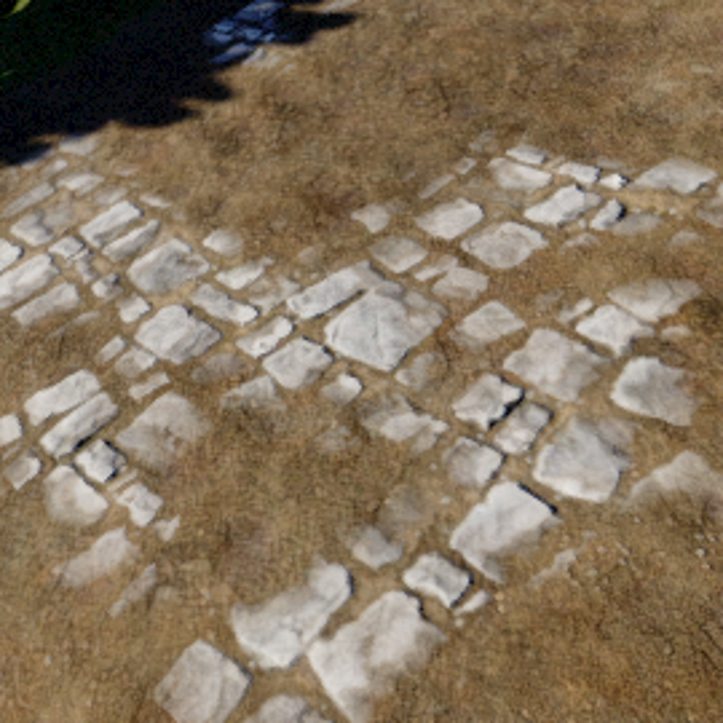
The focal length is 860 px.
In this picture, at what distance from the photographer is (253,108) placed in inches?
213

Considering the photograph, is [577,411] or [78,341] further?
[78,341]

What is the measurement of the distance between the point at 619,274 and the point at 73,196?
309 cm

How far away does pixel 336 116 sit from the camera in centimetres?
522

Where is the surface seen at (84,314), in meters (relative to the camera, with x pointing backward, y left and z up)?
(-4.30, 1.43, 0.24)

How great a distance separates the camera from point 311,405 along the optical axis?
374cm

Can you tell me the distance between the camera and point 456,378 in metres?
3.78

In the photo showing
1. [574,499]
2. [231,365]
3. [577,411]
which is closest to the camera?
[574,499]

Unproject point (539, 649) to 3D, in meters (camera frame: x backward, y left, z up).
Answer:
(-2.97, -0.49, -0.81)

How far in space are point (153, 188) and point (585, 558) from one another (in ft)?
10.2

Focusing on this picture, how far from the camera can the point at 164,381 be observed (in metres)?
3.93

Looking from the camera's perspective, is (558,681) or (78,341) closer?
(558,681)

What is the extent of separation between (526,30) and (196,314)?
3.01 m

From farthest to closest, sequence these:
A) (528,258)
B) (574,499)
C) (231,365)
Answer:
(528,258), (231,365), (574,499)

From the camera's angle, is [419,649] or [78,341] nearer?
[419,649]

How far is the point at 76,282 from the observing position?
4485 mm

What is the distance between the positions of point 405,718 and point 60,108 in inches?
186

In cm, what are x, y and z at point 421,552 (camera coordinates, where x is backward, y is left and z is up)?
(-324, -17, -61)

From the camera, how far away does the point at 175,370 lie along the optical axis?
3967 mm

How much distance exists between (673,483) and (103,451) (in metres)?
2.16

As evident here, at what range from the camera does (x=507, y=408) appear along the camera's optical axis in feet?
12.0

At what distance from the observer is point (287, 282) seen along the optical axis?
14.1 ft

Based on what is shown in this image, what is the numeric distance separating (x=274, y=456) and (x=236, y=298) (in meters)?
0.99
